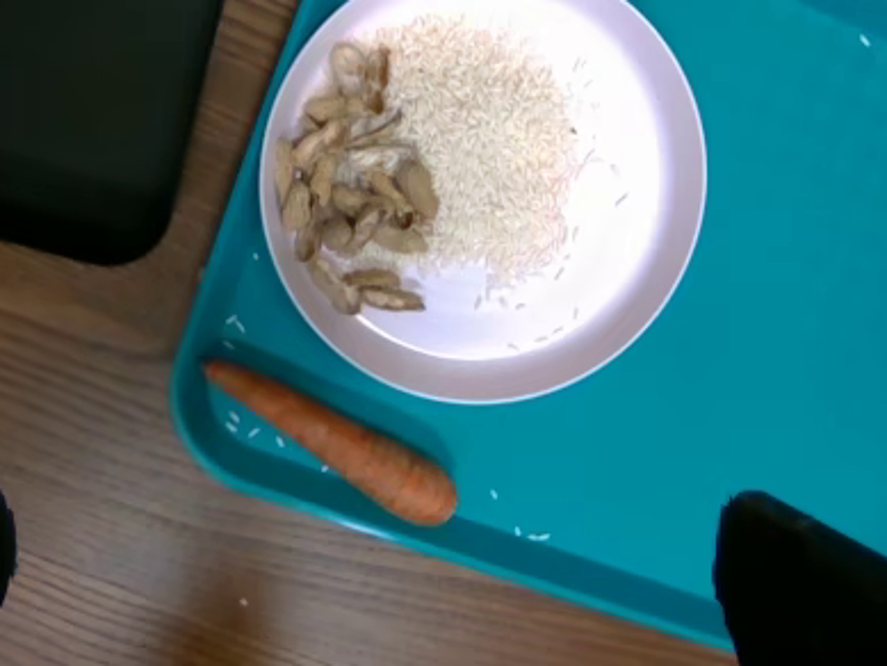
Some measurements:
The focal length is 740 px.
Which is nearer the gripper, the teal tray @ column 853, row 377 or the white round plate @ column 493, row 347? white round plate
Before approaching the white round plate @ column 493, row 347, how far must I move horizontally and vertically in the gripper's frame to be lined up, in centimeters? 5.7 right; 11.2 down
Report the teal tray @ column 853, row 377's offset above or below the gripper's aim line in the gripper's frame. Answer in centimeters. 13.3 down
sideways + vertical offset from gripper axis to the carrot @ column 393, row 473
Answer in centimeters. 1.1 right; 15.2 down
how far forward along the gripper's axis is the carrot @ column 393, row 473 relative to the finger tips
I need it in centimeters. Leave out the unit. 17.5
